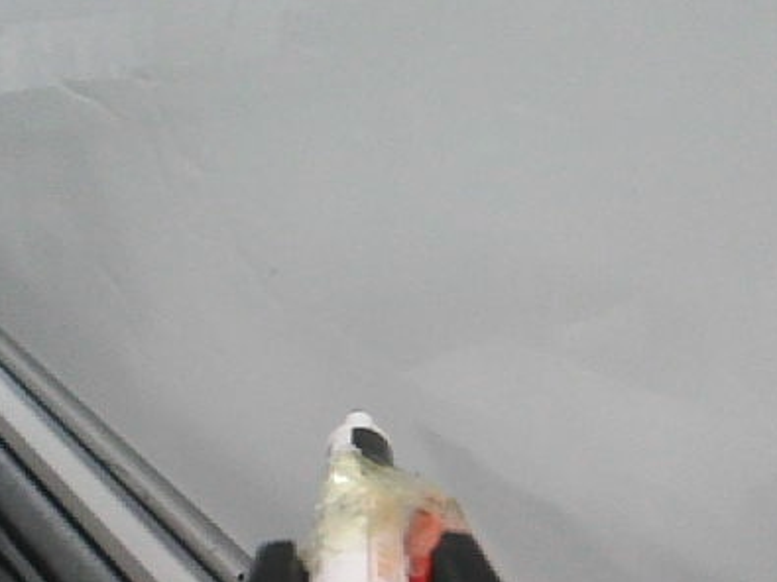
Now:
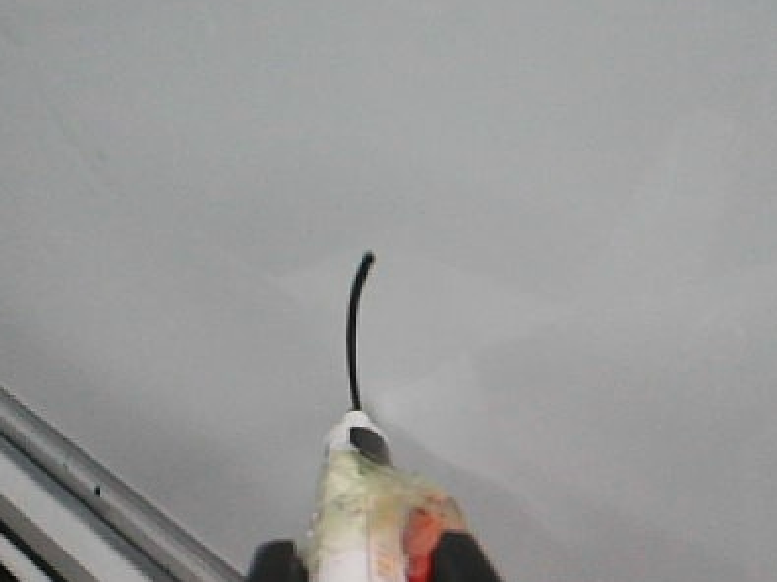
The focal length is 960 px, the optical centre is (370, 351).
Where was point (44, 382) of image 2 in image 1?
[198, 468]
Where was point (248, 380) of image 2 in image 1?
hidden
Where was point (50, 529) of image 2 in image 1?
out of view
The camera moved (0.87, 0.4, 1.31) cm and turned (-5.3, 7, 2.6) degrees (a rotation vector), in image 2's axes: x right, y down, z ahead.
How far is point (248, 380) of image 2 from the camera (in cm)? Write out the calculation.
In image 1: hidden, so can't triangulate
Estimated depth ≈ 27.9 cm
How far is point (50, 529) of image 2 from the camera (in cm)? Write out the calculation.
In image 1: out of view, so can't triangulate
Estimated depth ≈ 38.8 cm
